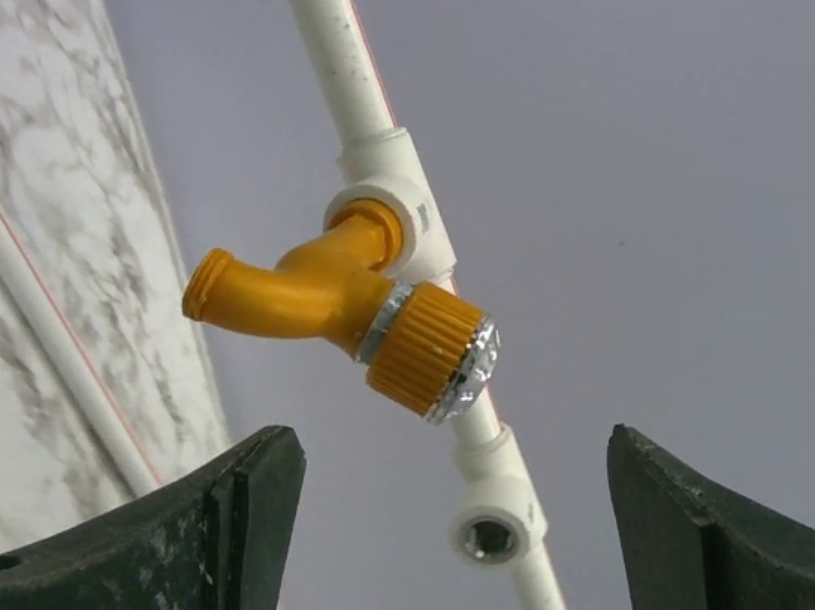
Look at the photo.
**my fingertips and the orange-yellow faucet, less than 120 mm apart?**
Yes.

